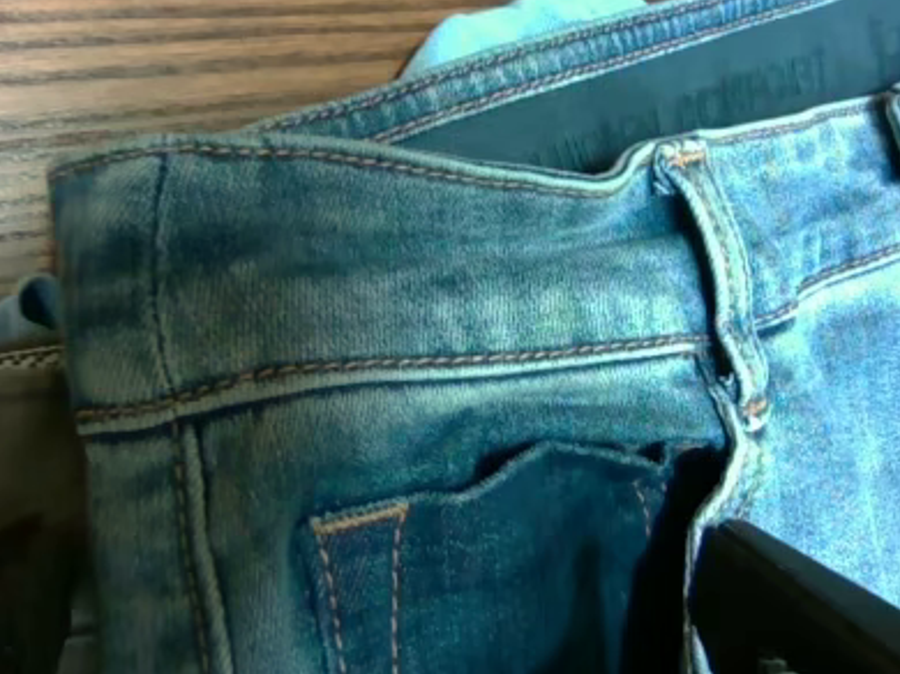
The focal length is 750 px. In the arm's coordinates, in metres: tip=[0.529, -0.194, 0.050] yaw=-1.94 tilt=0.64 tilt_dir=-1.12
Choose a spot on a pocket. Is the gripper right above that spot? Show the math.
Pocket: pixel (476, 578)
Spot straight below the gripper: (377, 557)
Gap right in the picture ~ 0.015 m
Gap up in the picture ~ -0.005 m
Picture right, in the arm's axes = (cos(yaw), sin(yaw)) = (cos(-1.94), sin(-1.94)) = (-0.361, -0.933)
Picture up, in the arm's axes = (-sin(yaw), cos(yaw)) = (0.933, -0.361)
Move = gap right * picture right + gap up * picture up = 0.015 * (-0.361, -0.933) + (-0.005) * (0.933, -0.361) = (-0.010, -0.012) m
Target = tip + move = (0.529, -0.194) + (-0.010, -0.012) = (0.519, -0.206) m
Length of the move = sqrt((-0.010)**2 + (-0.012)**2) = 0.016 m
Lined up (within 0.02 m)? 0.016 < 0.02, so yes
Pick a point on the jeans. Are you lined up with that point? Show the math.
Jeans: pixel (668, 275)
Spot straight below the gripper: (377, 557)
Gap right in the picture ~ 0.054 m
Gap up in the picture ~ 0.037 m
Picture right, in the arm's axes = (cos(yaw), sin(yaw)) = (cos(-1.94), sin(-1.94)) = (-0.361, -0.933)
Picture up, in the arm's axes = (-sin(yaw), cos(yaw)) = (0.933, -0.361)
Move = gap right * picture right + gap up * picture up = 0.054 * (-0.361, -0.933) + 0.037 * (0.933, -0.361) = (0.015, -0.064) m
Target = tip + move = (0.529, -0.194) + (0.015, -0.064) = (0.544, -0.258) m
Length of the move = sqrt(0.015**2 + (-0.064)**2) = 0.066 m
Lined up (within 0.02 m)? 0.066 >= 0.02, so no
